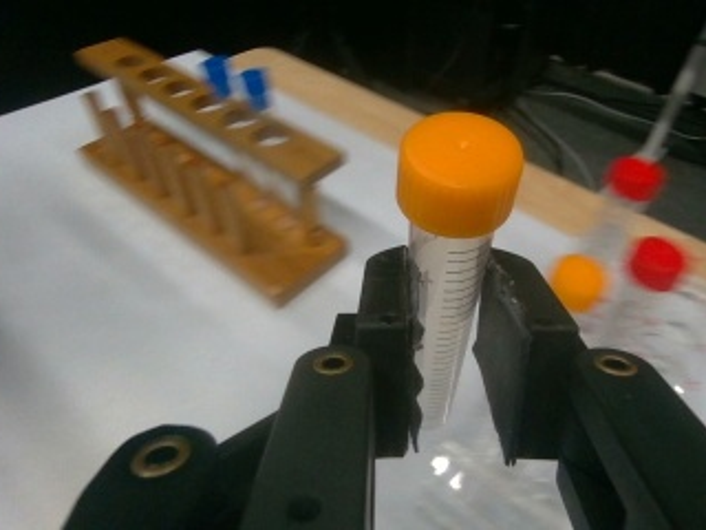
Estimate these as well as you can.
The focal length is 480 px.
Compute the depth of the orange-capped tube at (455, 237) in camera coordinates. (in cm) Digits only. 6.8
